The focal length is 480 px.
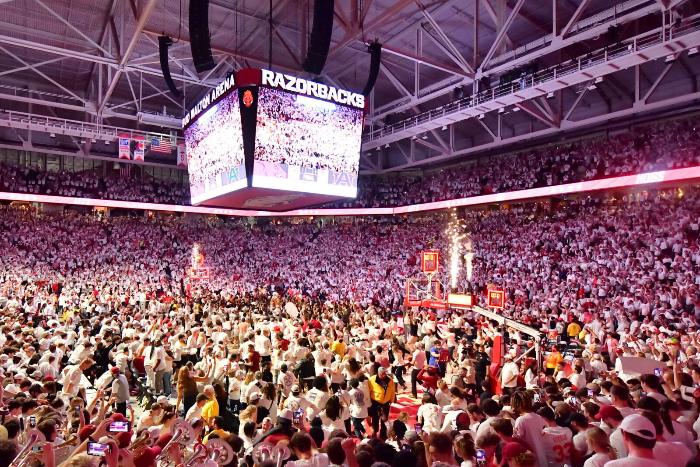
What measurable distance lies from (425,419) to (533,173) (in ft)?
67.2

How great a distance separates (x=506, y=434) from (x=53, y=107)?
2735 cm

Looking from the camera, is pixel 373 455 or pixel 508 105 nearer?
pixel 373 455

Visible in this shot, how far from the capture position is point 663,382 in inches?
294

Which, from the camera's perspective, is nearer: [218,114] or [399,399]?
[399,399]

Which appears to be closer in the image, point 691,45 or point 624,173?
point 691,45

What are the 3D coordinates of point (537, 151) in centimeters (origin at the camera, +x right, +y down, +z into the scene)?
(902, -394, 2586)

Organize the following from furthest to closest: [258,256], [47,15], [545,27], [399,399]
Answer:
[258,256] > [545,27] > [47,15] > [399,399]

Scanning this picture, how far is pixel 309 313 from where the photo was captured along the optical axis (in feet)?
52.5

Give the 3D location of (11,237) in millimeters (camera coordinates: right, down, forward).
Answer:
(-18237, 167, 23142)

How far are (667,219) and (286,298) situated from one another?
50.7 ft

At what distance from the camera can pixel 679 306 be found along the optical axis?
15527 mm

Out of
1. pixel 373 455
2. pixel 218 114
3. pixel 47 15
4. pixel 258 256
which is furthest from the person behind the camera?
pixel 258 256

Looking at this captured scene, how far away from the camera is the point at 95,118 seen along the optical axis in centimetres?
2354

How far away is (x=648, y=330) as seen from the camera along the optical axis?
13.3 metres

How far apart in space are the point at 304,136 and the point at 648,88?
15.0 m

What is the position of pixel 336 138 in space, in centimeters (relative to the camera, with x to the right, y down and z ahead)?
(-50, -263, 1373)

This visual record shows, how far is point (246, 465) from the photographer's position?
14.4ft

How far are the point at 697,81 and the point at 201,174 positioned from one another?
17838 millimetres

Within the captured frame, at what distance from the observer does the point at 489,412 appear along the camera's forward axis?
17.8 ft

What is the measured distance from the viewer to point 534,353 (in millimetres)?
10411

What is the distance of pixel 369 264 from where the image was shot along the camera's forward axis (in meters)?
28.2

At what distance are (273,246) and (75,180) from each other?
1318 cm
